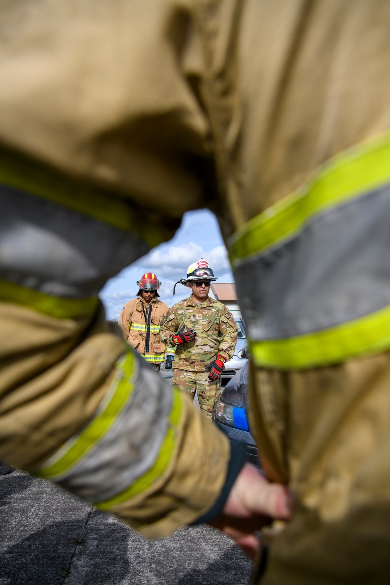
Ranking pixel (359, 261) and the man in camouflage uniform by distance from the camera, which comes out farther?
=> Probably the man in camouflage uniform.
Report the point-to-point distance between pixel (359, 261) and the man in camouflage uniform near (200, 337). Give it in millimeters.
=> Close to 3457 mm.
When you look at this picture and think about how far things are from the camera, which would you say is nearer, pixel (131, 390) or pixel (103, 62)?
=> It looks like pixel (103, 62) is nearer.
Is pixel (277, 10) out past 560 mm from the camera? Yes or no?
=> Yes
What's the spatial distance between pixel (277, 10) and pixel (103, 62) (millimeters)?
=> Looks like 235 mm.
